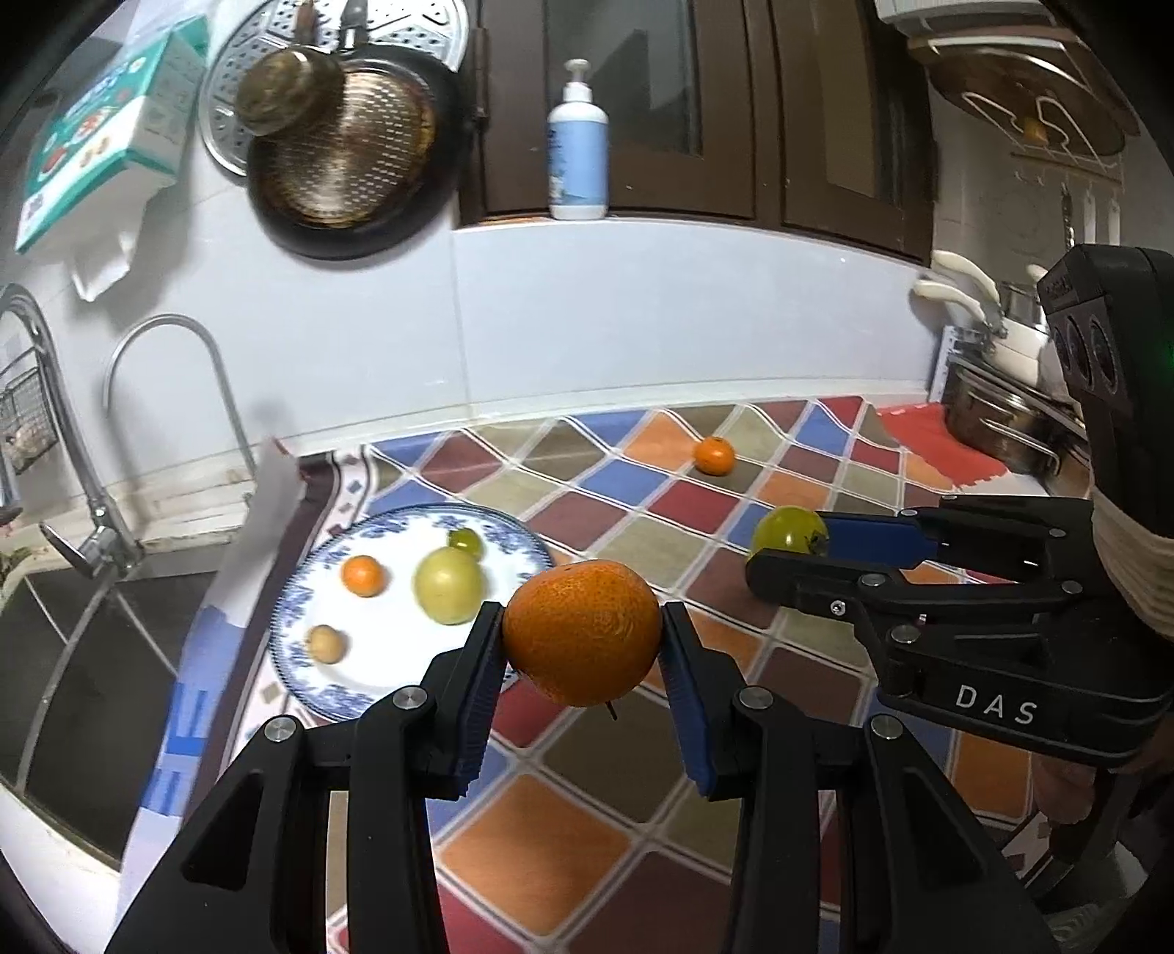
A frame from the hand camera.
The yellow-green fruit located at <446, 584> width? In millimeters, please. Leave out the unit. 46
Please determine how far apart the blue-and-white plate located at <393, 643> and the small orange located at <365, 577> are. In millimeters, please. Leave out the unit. 57
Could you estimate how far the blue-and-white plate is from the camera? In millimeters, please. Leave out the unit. 273
